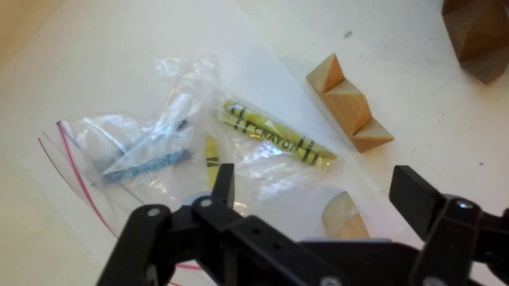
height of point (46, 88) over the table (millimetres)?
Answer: 0 mm
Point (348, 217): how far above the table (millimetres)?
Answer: 22 mm
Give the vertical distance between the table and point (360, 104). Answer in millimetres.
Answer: 22 mm
